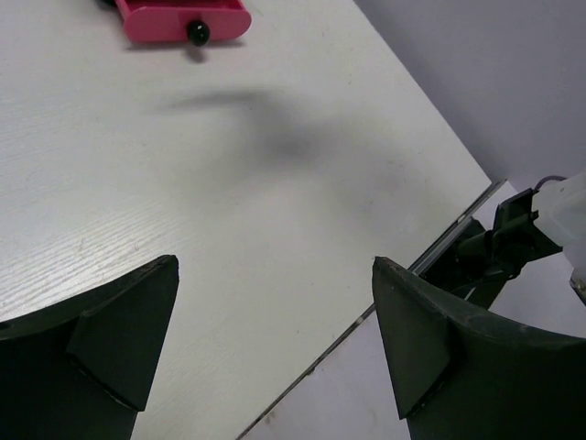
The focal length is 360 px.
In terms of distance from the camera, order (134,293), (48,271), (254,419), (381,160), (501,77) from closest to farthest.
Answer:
(134,293), (48,271), (254,419), (381,160), (501,77)

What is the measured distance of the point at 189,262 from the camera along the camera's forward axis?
14.58 inches

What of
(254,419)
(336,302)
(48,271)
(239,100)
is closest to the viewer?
(48,271)

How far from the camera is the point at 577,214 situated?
40.1cm

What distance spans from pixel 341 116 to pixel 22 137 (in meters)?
0.42

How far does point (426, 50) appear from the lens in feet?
2.42

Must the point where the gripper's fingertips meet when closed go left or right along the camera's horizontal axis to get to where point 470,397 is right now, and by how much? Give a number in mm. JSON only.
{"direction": "right", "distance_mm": 41}

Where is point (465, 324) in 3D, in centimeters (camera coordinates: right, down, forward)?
(3.9, 2.2, 7.7)

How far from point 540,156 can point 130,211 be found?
731 millimetres

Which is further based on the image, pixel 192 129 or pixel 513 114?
pixel 513 114

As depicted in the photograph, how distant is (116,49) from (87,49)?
32mm

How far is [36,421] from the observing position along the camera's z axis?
0.07 metres

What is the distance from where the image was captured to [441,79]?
0.74 meters

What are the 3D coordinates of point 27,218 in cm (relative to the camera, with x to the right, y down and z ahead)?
(-23.2, -0.4, 31.9)

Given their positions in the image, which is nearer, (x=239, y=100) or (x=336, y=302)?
(x=336, y=302)

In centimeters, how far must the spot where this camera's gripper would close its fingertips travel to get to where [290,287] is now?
27.0

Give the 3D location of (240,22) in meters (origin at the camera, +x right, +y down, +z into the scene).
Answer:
(-0.064, -0.282, 0.502)

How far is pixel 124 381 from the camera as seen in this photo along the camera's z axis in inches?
4.02

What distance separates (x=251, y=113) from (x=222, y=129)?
0.184ft

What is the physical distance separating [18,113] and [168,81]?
0.17 meters

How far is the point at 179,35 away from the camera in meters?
0.47

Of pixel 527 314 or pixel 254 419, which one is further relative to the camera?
pixel 527 314

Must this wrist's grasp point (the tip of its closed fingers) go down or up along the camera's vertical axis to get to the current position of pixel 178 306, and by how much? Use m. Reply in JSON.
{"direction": "down", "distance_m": 0.064}

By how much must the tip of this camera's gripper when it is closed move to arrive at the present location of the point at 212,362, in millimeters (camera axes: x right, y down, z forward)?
(-65, 116, 193)

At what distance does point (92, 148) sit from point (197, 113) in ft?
0.44

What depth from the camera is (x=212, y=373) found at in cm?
33.8

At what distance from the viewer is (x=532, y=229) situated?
0.44 m
